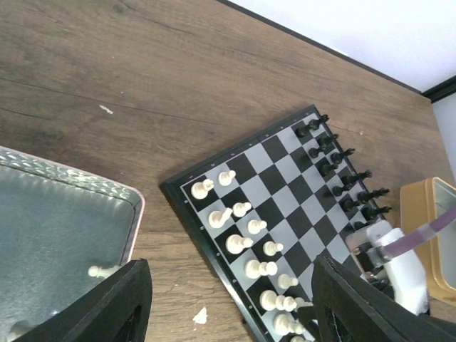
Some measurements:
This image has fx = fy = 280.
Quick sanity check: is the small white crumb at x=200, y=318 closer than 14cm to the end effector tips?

no

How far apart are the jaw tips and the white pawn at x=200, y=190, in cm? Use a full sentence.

The distance from the fingertips to the white pawn at x=200, y=190 is 19.8cm.

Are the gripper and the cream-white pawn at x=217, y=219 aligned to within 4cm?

no

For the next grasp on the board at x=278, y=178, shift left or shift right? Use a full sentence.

With the gripper as reference, the board at x=278, y=178 sits to the right.

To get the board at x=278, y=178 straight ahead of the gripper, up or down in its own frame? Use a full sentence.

For pointing at the board at x=278, y=178, the required vertical shift in the gripper's frame is down.

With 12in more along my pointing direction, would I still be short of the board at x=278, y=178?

no

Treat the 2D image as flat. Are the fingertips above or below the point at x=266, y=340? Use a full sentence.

The fingertips appear above the point at x=266, y=340 in the 2D image.

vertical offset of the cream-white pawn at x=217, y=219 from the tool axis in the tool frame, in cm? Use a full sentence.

The gripper's vertical error to the cream-white pawn at x=217, y=219, expressed in its own frame, is 8.8cm down.

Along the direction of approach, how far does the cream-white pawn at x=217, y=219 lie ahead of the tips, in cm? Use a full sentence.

The cream-white pawn at x=217, y=219 lies ahead of the gripper tips, along the gripper axis, by 16.4cm.

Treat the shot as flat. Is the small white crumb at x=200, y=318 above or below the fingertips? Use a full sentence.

In the shot, the small white crumb at x=200, y=318 is below the fingertips.

